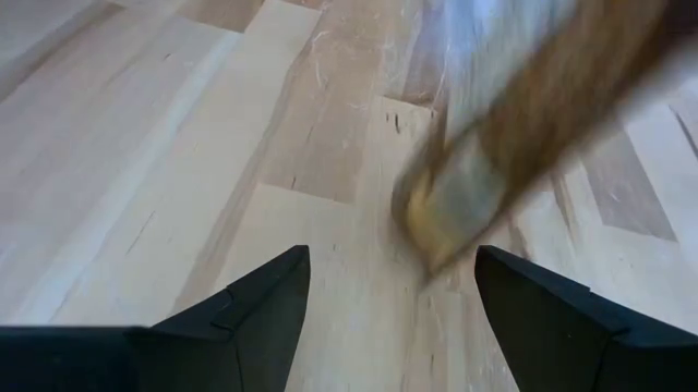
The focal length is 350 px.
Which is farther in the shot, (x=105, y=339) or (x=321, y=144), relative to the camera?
(x=321, y=144)

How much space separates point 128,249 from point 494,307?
0.125 meters

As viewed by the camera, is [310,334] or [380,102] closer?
[310,334]

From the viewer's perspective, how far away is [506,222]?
0.173 metres

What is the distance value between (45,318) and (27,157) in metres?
0.072

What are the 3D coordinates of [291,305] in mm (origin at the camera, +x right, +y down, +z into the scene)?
(-15, 26, 86)

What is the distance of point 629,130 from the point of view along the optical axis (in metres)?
0.246

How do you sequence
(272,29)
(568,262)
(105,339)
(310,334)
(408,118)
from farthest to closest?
(272,29), (408,118), (568,262), (310,334), (105,339)

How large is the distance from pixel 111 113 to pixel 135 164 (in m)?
0.035

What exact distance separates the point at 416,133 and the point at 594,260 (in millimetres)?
110

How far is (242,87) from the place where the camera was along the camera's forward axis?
0.626 feet

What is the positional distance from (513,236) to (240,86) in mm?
161

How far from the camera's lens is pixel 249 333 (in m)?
0.063

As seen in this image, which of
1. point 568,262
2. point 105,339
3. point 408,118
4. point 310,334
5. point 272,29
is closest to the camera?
point 105,339

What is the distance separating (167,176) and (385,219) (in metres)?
0.096

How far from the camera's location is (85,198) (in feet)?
0.447

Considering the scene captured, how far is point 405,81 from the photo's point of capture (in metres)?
0.225

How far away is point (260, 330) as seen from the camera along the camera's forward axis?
0.224 feet

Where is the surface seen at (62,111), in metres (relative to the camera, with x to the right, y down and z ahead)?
(-0.131, -0.040, 0.158)

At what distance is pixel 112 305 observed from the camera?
0.117 metres

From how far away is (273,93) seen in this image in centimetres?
19.3

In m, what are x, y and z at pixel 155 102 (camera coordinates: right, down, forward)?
(-0.097, -0.047, 0.172)

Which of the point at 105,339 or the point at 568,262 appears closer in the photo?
the point at 105,339
